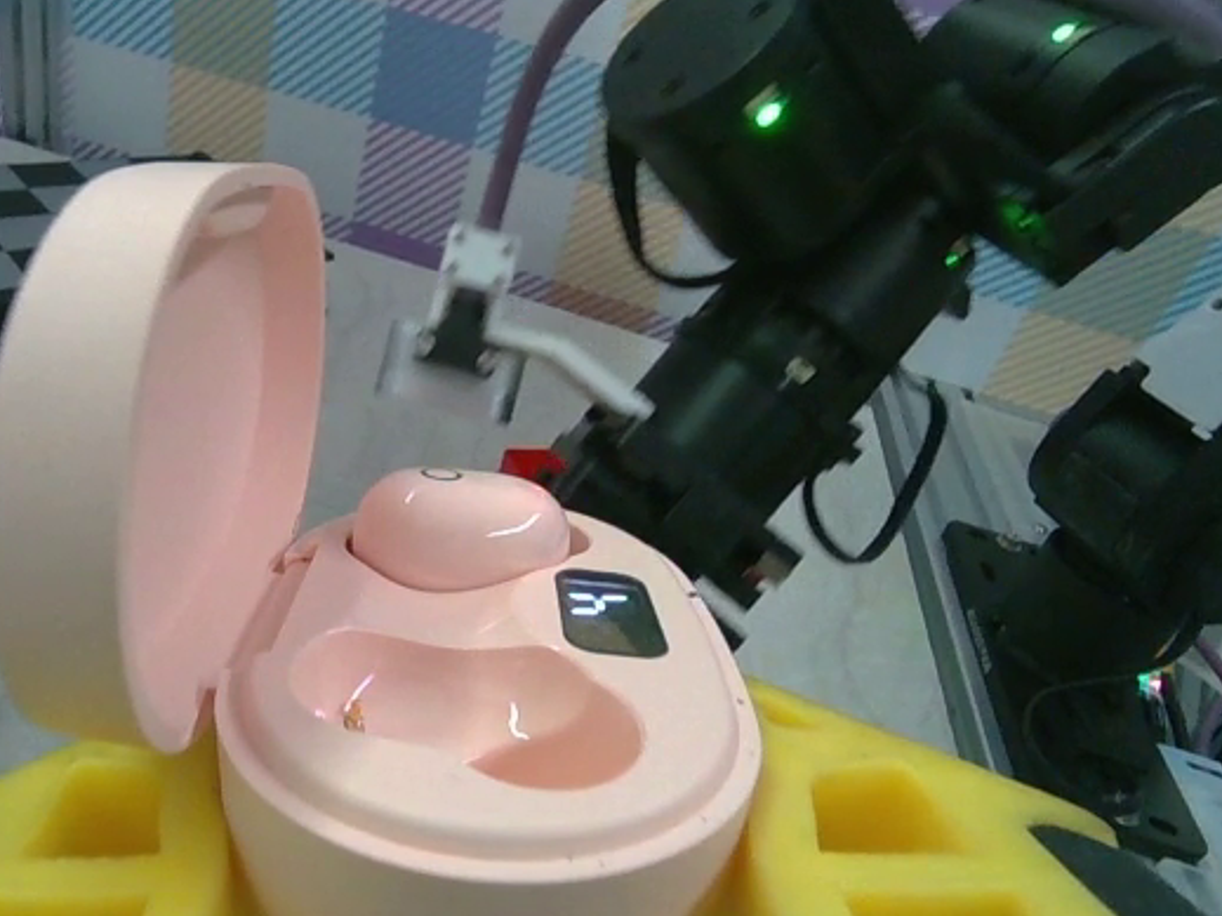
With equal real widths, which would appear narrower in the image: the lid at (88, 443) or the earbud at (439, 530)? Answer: the earbud
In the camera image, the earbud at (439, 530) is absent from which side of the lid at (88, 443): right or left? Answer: left
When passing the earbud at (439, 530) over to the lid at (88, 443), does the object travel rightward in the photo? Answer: no
